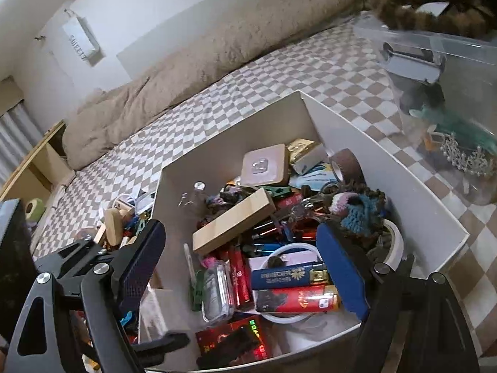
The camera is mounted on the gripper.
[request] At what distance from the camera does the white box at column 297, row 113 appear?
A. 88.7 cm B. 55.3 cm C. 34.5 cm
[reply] C.
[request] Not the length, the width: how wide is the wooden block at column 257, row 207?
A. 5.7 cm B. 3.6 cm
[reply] B.
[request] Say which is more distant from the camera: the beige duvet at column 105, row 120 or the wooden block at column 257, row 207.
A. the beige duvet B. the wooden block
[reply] A.
